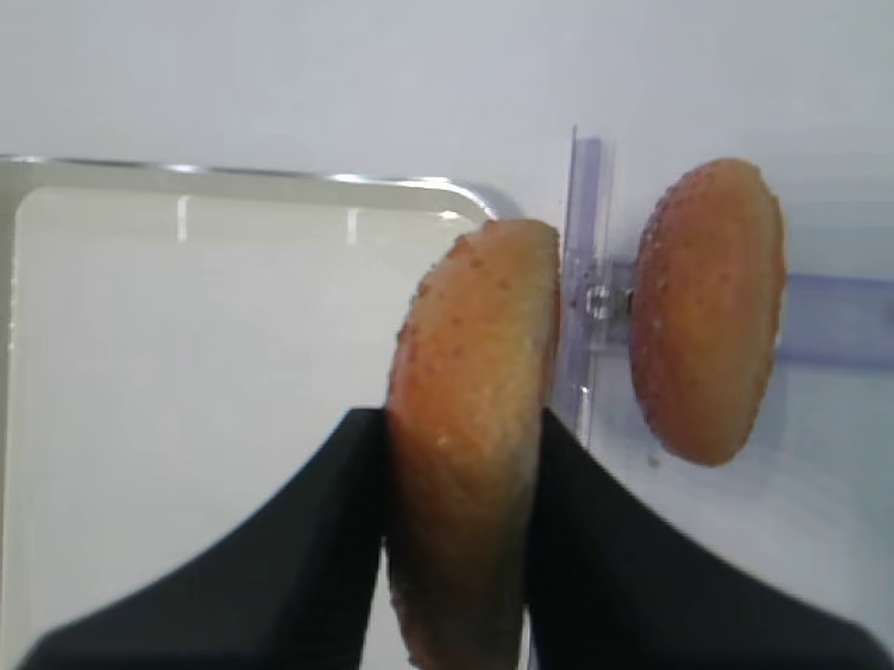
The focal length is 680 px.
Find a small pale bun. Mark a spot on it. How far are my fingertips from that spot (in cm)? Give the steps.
Where the fingertips would meet: at (448, 452), depth ≈ 12.2 cm
Small pale bun: at (708, 278), depth ≈ 17.3 cm
Ahead = object depth - fingertip depth = 17.3 - 12.2 = 5.1 cm
Right of the fingertips ≈ 6.6 cm
Down from the fingertips ≈ -3.4 cm
Total distance = √(ahead² + right² + down²) = √(5.1² + 6.6² + (-3.4)²) = 9.0 cm
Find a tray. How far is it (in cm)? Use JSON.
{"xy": [203, 317], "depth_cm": 30.5}
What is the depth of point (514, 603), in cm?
10.2
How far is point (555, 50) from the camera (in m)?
0.269
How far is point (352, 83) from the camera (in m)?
0.285
